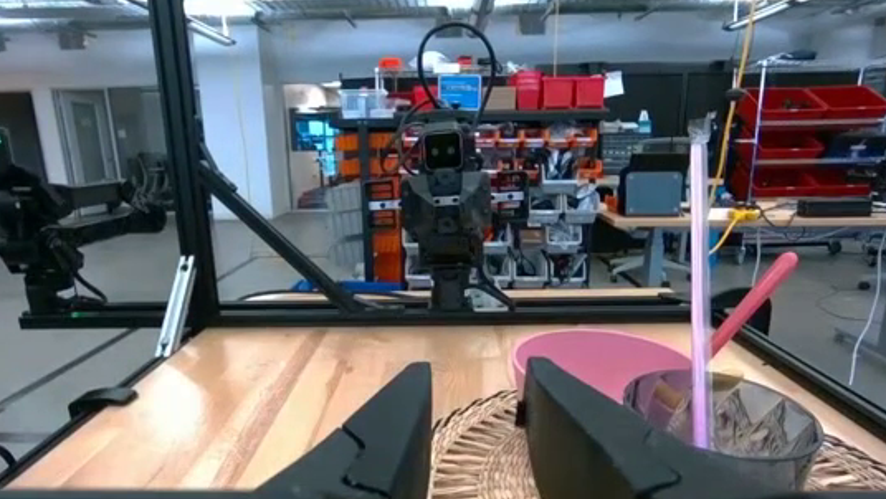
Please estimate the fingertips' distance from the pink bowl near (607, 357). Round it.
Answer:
roughly 16 inches
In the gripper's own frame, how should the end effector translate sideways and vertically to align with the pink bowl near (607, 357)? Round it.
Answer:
6 inches to the right, 7 inches down
